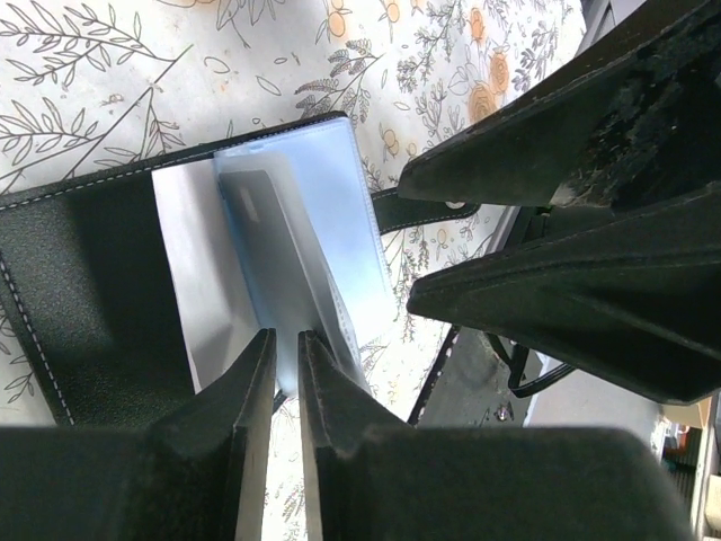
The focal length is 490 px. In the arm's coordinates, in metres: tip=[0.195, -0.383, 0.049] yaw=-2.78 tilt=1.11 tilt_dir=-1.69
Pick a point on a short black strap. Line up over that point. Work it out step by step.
Short black strap: pixel (399, 213)
Spot straight below the gripper: (215, 330)
Error right in the image ~ 0.103 m
Error up in the image ~ 0.055 m
Image right, in the arm's axes = (cos(yaw), sin(yaw)) = (cos(-2.78), sin(-2.78)) = (-0.935, -0.354)
Image up, in the arm's axes = (-sin(yaw), cos(yaw)) = (0.354, -0.935)
Move = error right * image right + error up * image up = 0.103 * (-0.935, -0.354) + 0.055 * (0.354, -0.935) = (-0.077, -0.088) m
Goal = tip + move = (0.195, -0.383) + (-0.077, -0.088) = (0.118, -0.471) m
Distance to move = sqrt((-0.077)**2 + (-0.088)**2) = 0.117 m
Lined up before moving (within 0.02 m)? 0.117 >= 0.02, so no
